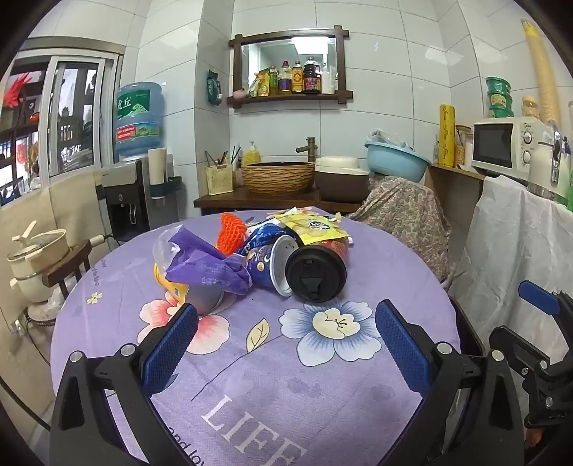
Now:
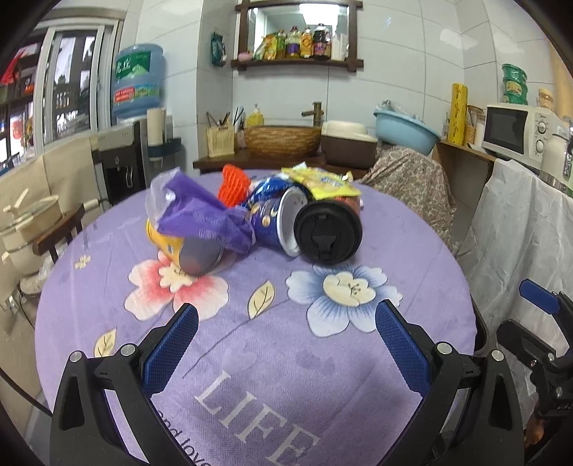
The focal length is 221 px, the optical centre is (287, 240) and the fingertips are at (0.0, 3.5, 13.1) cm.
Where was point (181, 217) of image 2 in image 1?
[186, 267]
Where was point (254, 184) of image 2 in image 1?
[250, 229]
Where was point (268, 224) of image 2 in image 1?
[262, 269]
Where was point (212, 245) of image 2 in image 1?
[214, 290]
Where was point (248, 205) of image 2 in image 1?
[244, 251]
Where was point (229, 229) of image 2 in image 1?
[228, 276]
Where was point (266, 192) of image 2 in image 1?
[261, 238]
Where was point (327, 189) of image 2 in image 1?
[314, 233]
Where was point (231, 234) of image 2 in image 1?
[229, 279]
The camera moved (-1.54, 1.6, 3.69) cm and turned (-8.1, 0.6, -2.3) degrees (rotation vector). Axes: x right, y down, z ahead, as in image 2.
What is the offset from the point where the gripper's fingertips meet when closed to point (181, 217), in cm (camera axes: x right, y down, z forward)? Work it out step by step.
Same point in image 1: (186, 267)
Lens distortion: too large to triangulate
Estimated depth ≈ 20.6 cm
Right of the camera ≈ -10.8 cm
Down from the camera ≈ -2.4 cm
From the fingertips = (right, down, depth) - fingertips = (-10.8, -2.4, 20.6) - (0.0, 3.5, 13.1) = (-10.8, -5.9, 7.5) cm
Would closing now pinch that exact spot? no
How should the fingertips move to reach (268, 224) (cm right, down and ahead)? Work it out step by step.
Same point in image 1: (262, 269)
Lens distortion: small
With the camera's turn undone = (262, 269) rotated by (8.1, -0.6, 2.3) degrees = (259, 237)
Disparity in y = 237 - 224 = 13 px
Pixels from centre = 237 - 240 = -3 px
Depth = (focal length × move down - pixels from centre × move ahead) / disparity = (221 × 1.6 - (-3) × 3.69) / 13 = (353.6 - (-11.07)) / 13 = 364.67 / 13 = 28.1 cm
Right of the camera = (x - centre x) × depth / focal length = (268 - 287) × 28.1 / 221 = -2.4 cm
Down from the camera = (y - centre y) × depth / focal length = (224 - 240) × 28.1 / 221 = -2.0 cm
From the fingertips = (right, down, depth) - fingertips = (-2.4, -2.0, 28.1) - (0.0, 3.5, 13.1) = (-2.4, -5.5, 15.0) cm
Would closing now pinch that exact spot? no
